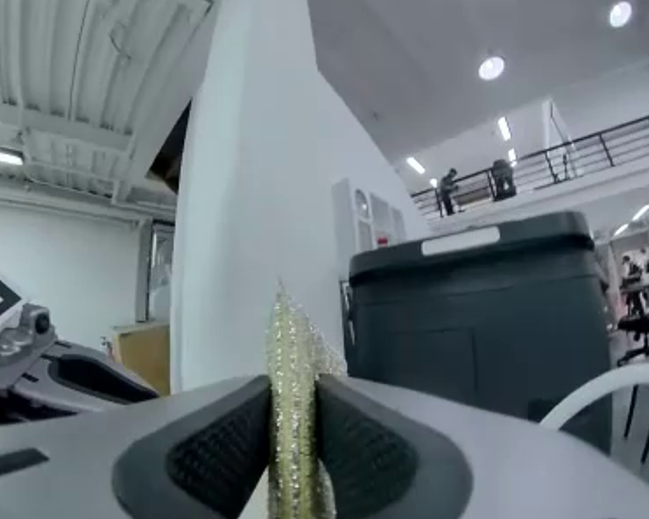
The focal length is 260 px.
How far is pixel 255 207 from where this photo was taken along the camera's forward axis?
397 mm

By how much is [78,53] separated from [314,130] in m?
2.008

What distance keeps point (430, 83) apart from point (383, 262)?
5207mm

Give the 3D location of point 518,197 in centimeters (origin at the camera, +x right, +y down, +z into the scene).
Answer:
(372.4, -114.1, 448.2)

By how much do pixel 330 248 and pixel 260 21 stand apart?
1.910ft

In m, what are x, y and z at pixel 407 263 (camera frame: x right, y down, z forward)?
(0.149, 0.008, 0.471)

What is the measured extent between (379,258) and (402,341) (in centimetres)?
16.6

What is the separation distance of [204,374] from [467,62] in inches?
217.05

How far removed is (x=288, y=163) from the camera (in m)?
0.479

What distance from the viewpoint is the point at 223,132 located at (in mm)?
425

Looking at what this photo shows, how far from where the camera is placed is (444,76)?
398.6cm

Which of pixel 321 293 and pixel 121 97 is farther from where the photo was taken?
pixel 121 97

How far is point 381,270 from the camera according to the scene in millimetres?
507

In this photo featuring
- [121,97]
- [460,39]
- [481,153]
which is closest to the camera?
[121,97]

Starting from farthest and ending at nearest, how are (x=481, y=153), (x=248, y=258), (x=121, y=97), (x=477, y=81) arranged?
(x=481, y=153) > (x=477, y=81) > (x=121, y=97) > (x=248, y=258)

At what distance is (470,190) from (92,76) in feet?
20.127

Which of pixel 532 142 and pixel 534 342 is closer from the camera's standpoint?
pixel 534 342

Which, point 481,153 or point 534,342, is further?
point 481,153

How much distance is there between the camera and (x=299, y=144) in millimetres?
519

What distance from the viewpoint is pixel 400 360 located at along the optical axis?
49.6 cm

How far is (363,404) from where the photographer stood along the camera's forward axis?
82 mm

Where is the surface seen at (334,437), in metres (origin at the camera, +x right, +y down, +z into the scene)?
(0.005, 0.065, 0.088)

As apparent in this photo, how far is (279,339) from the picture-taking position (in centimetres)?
10.2
